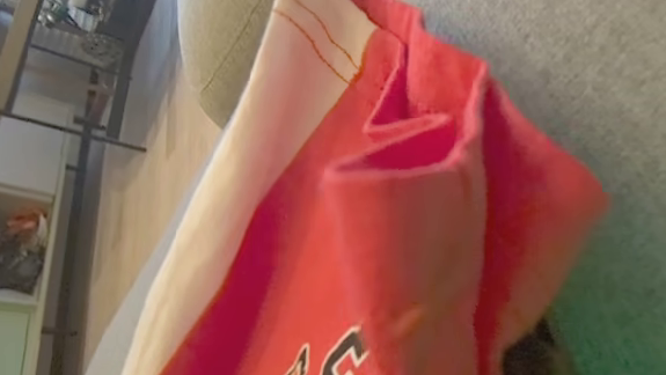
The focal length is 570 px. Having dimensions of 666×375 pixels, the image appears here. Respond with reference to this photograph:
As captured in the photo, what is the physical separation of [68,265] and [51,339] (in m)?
0.469

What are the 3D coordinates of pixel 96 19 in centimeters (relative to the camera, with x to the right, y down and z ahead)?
(-99.7, -73.3, 274.1)

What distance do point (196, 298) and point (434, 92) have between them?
0.245 ft

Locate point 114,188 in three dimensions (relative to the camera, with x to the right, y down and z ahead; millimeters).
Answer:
(-834, -2, 2515)

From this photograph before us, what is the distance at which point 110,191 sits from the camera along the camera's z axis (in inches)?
99.62

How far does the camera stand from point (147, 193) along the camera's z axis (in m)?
2.092

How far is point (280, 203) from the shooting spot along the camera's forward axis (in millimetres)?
142

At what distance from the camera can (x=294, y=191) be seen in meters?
0.141

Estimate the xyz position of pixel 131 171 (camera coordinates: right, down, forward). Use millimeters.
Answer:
(-713, -61, 2321)

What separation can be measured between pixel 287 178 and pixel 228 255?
22 millimetres

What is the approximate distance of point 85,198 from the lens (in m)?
2.936

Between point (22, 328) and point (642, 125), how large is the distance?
7.885 ft

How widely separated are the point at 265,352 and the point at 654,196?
90 millimetres

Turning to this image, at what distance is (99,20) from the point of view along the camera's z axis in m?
2.731

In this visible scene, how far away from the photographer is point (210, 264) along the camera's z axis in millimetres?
145

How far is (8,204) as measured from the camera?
2.480 m

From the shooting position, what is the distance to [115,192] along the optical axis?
97.04 inches

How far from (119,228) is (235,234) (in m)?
2.257
